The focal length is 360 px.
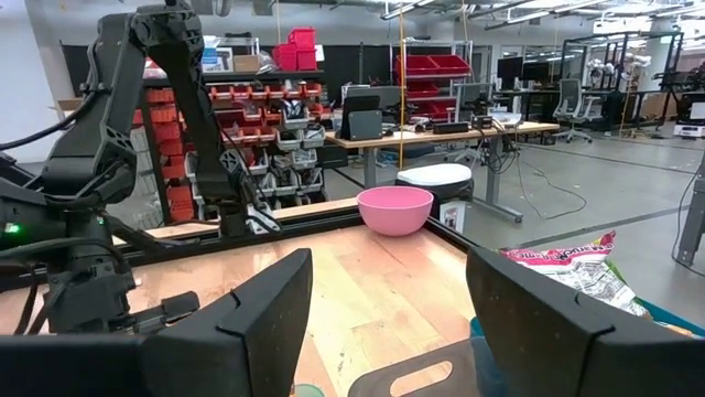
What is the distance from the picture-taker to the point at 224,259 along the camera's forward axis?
2.093ft

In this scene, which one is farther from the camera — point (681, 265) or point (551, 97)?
point (551, 97)

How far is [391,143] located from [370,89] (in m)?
0.381

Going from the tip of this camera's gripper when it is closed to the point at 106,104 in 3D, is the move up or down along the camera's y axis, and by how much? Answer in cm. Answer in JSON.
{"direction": "up", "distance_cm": 12.3}

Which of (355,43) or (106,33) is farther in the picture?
(355,43)

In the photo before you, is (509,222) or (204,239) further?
(509,222)

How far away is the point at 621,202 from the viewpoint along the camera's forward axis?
319.9 centimetres

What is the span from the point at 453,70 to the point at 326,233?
15.871 feet

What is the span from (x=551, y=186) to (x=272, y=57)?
3.046 m

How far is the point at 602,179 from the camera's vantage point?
3872 mm

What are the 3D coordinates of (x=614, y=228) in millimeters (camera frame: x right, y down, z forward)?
(1974, 218, 2686)

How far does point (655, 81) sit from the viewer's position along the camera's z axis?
5.202 metres

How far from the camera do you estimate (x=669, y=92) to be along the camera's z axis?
5.085 metres

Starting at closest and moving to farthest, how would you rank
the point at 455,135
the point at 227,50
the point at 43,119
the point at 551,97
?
the point at 227,50, the point at 455,135, the point at 43,119, the point at 551,97

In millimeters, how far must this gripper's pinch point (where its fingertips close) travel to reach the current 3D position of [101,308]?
324

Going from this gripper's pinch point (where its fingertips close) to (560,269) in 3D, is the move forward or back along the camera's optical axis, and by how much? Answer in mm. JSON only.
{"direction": "forward", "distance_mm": 239}

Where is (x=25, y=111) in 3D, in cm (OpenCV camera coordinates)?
(-393.0, -105.5, 423.6)

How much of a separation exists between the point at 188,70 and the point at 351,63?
482.5 centimetres

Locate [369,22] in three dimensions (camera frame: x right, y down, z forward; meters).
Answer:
(0.227, -2.604, 5.222)

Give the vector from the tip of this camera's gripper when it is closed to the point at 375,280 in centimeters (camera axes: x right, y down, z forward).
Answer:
(2.2, 10.5, 43.9)

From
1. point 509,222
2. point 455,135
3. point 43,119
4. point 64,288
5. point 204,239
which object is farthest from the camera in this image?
point 43,119

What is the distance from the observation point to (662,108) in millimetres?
5282

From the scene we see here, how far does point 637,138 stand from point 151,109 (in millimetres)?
6414

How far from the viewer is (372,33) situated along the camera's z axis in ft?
17.281

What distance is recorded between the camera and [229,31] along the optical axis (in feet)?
15.645

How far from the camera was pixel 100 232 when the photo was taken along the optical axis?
14.18 inches

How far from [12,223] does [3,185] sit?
1.91 inches
